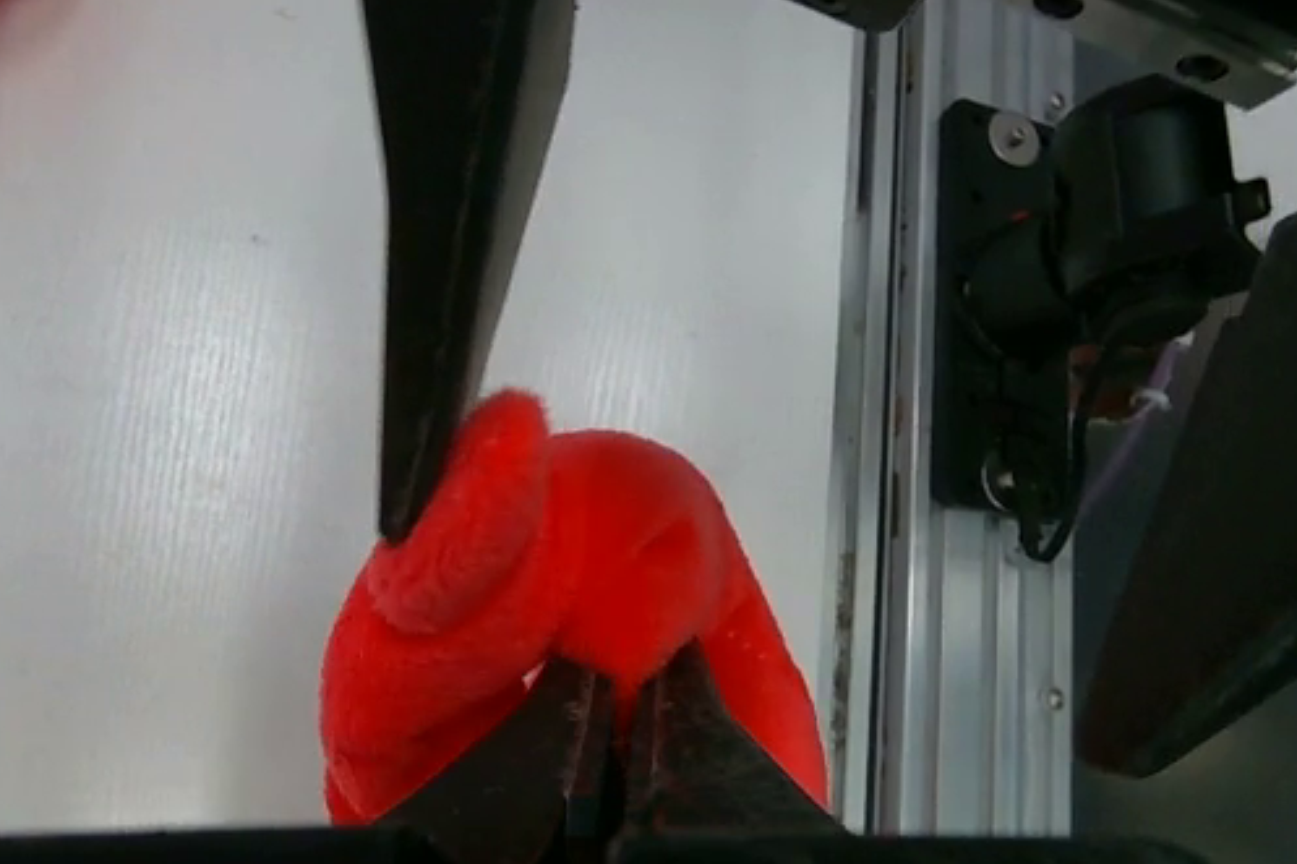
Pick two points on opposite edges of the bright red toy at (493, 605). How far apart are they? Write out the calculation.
Physical span ≈ 5.8 cm
Edges: (342, 612), (759, 593)
Span in pixels = √((759 − 342)² + (612 − 593)²) = 417 px
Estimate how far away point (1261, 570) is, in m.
0.113
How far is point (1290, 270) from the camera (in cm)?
12.4
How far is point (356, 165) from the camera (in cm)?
38.4
